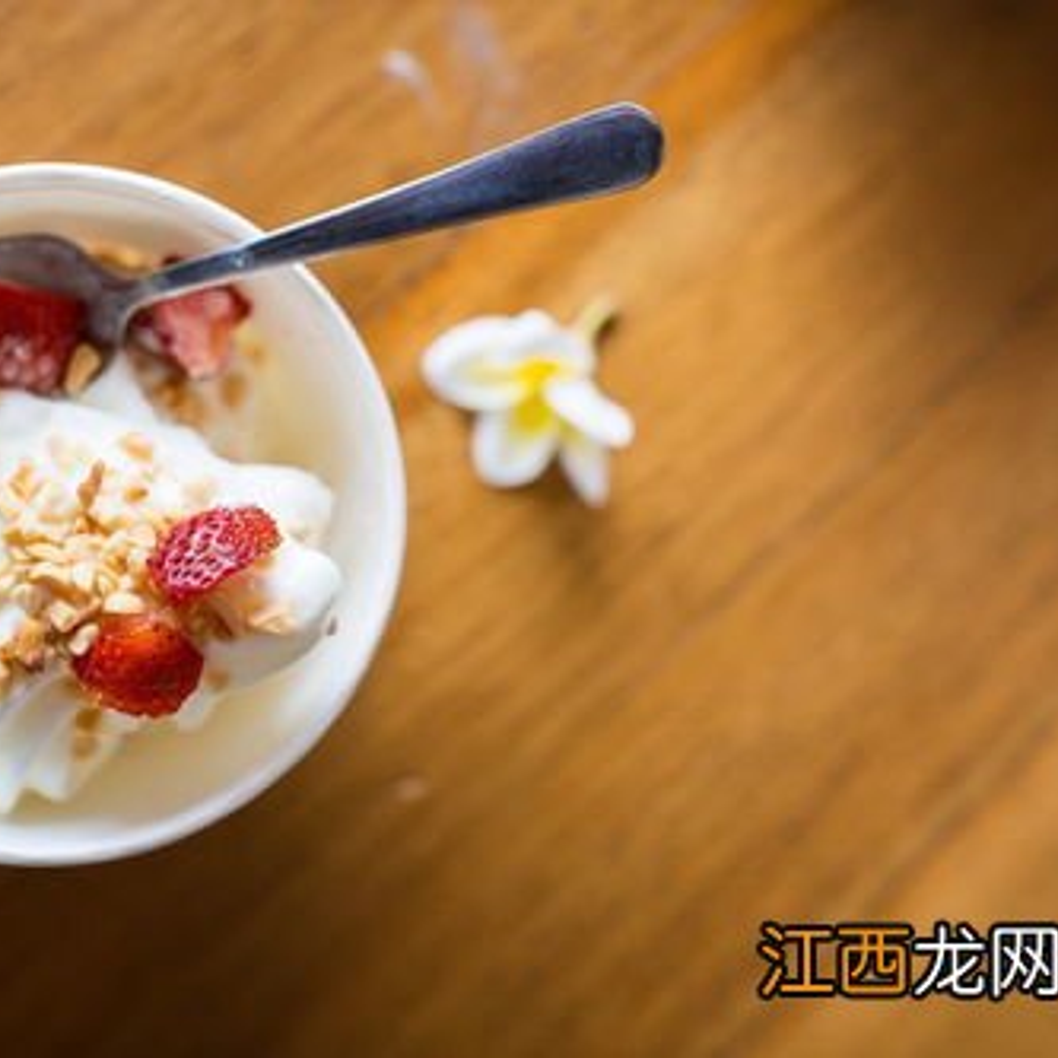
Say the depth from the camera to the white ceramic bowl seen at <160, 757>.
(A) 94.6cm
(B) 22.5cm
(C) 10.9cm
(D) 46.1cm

D

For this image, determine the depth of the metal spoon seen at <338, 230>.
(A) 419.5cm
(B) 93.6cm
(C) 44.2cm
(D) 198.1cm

C

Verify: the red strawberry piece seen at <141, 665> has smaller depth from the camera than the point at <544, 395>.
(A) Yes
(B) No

A

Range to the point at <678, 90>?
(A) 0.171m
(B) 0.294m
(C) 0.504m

C

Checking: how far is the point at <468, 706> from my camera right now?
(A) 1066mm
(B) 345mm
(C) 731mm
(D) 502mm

D

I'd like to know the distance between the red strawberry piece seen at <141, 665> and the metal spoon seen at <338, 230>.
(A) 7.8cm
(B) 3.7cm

A

